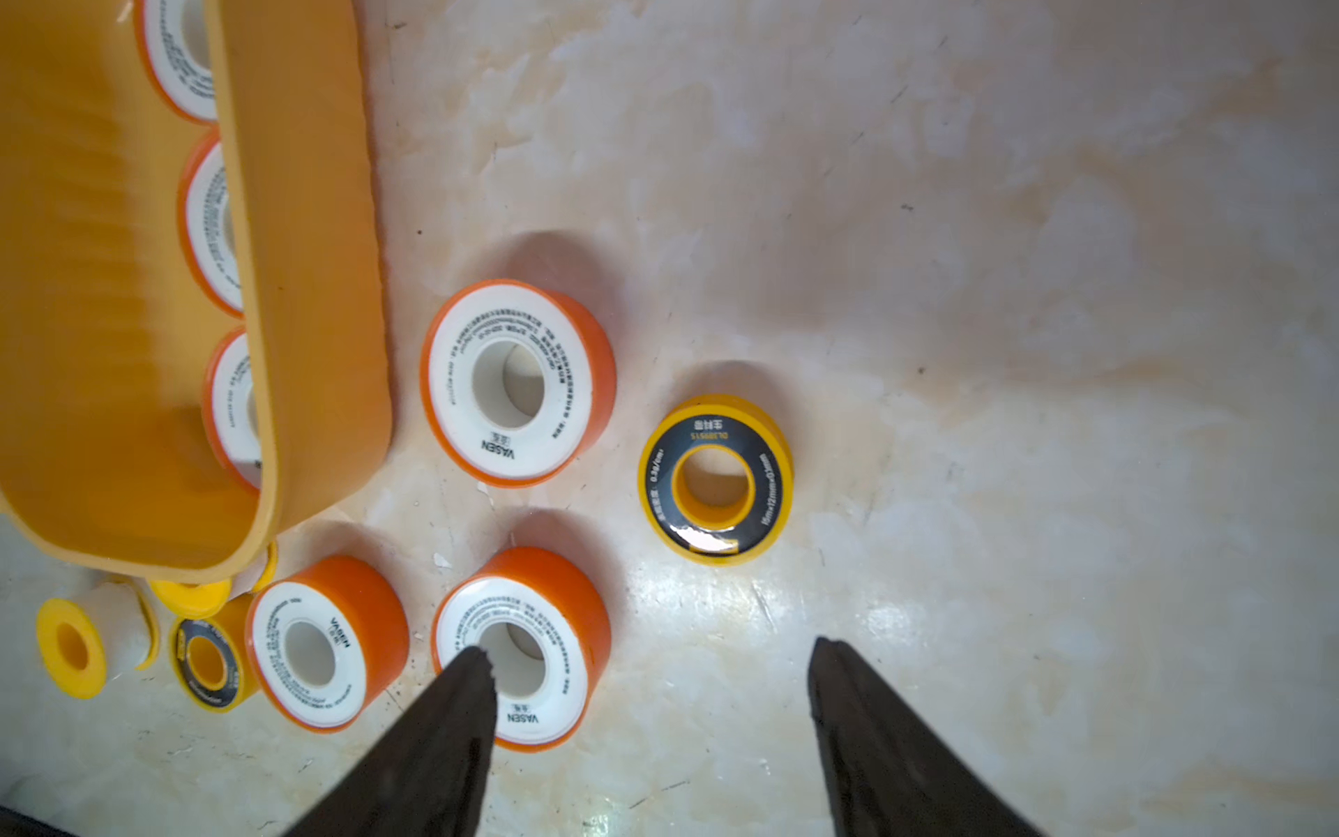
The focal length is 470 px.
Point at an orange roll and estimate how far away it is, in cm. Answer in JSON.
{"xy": [328, 626], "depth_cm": 21.4}
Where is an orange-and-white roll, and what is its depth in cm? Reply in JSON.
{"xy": [527, 608], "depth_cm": 18.6}
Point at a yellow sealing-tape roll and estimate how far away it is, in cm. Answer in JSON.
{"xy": [718, 533], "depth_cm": 16.7}
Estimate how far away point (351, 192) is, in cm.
18.5
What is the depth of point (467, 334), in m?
0.174
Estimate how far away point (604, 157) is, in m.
0.176
